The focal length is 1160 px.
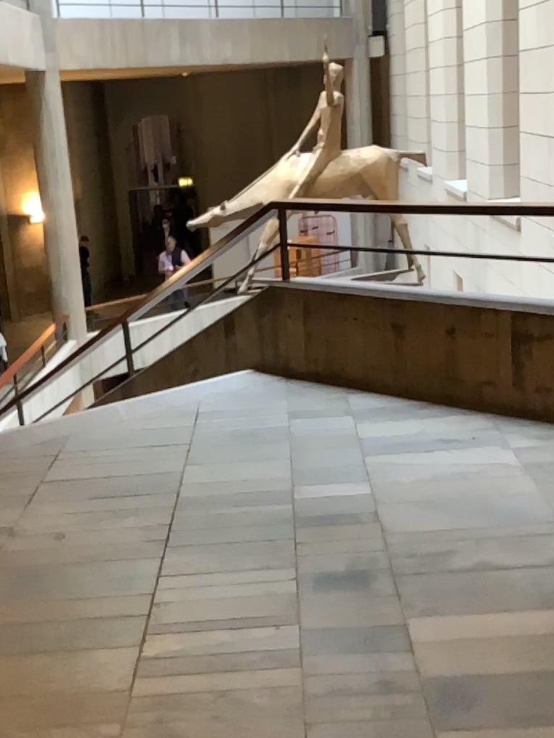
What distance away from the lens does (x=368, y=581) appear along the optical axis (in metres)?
3.54

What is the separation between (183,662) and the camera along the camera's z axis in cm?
309

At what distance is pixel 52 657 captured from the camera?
3.15 metres

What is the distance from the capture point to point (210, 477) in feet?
14.9

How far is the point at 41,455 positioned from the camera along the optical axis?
4.93 m

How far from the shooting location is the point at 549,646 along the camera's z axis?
3074mm

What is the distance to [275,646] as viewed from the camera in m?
3.16

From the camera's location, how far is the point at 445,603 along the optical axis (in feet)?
11.0
